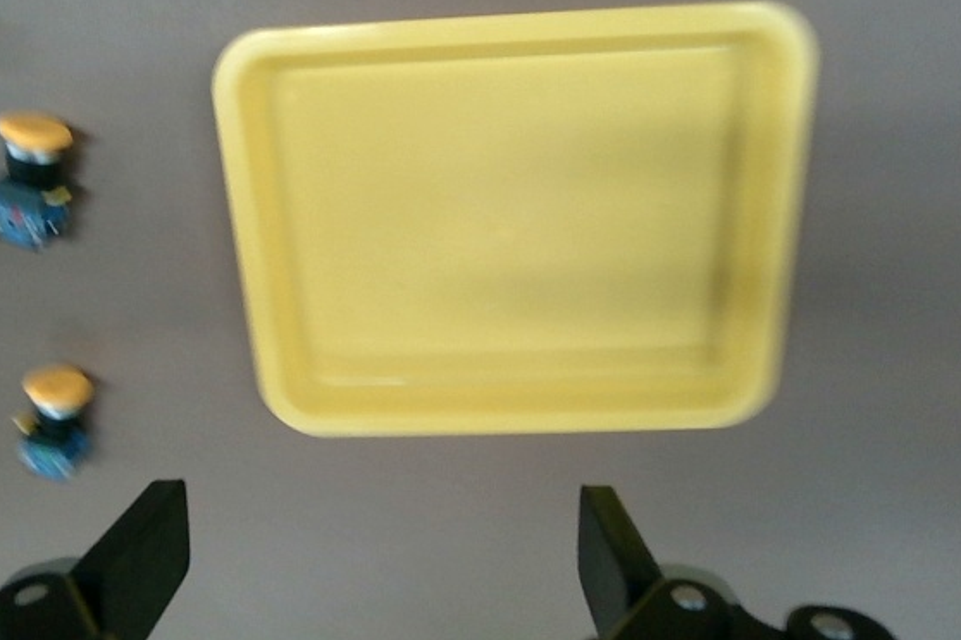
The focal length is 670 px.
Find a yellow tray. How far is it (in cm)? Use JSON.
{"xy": [512, 224], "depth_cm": 42.8}
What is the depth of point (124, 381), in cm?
48.7
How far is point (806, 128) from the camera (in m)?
0.396
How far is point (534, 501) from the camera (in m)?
0.502
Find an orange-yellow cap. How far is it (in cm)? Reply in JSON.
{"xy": [38, 133], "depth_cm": 40.0}
